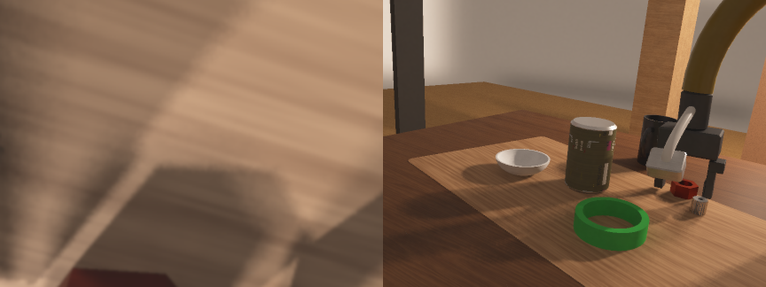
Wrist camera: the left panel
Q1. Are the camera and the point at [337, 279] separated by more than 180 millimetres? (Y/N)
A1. N

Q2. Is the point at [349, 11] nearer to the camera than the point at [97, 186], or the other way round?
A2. the point at [349, 11]

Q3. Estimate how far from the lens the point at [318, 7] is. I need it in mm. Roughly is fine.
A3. around 72 millimetres

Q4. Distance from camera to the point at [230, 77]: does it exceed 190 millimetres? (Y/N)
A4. N

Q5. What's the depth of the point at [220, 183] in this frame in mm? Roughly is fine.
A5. around 93 millimetres

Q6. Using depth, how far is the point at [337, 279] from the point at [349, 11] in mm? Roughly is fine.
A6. around 64 millimetres

